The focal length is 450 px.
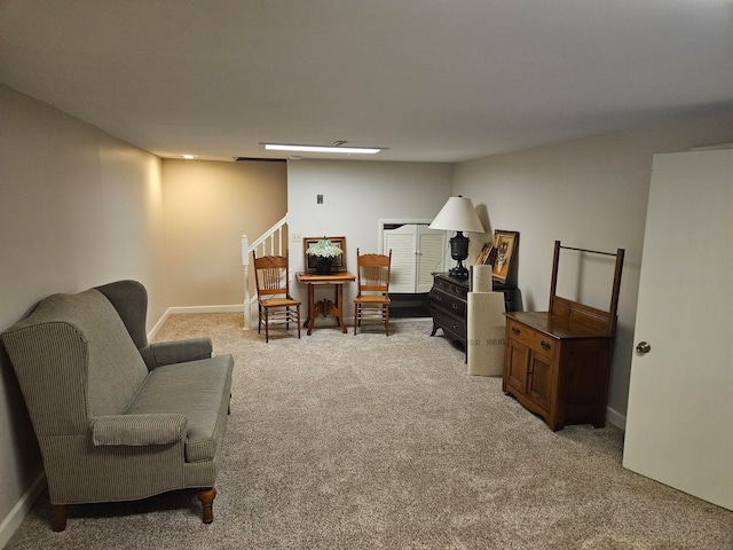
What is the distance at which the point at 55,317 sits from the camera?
86.9 inches

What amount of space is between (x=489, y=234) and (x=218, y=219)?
379cm

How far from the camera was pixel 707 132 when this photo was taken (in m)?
2.74

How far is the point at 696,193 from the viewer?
2.43 meters

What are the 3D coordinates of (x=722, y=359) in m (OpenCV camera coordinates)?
(1.86, 0.44, 2.38)

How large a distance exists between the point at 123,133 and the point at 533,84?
3332 mm

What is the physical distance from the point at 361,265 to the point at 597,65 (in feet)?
14.2

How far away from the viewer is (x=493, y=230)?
17.3ft

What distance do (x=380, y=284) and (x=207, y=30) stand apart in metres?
4.80

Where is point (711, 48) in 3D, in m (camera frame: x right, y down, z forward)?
(1.18, -0.78, 1.56)

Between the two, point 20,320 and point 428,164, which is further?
point 428,164

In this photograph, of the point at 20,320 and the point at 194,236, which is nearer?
the point at 20,320

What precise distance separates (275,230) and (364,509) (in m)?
4.16

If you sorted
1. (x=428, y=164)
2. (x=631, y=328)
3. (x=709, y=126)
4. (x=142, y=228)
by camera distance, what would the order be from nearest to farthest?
(x=709, y=126) < (x=631, y=328) < (x=142, y=228) < (x=428, y=164)

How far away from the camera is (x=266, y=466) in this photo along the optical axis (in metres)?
2.77

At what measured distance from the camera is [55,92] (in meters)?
2.35

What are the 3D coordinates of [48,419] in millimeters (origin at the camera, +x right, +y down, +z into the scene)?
(-1488, 678, 2129)

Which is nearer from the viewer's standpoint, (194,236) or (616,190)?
(616,190)

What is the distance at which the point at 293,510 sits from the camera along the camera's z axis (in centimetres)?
238

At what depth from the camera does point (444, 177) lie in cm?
622

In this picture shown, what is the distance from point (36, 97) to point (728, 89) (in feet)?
11.6

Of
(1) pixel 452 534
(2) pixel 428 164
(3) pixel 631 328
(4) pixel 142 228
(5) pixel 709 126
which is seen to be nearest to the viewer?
(1) pixel 452 534

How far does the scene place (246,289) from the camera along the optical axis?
225 inches
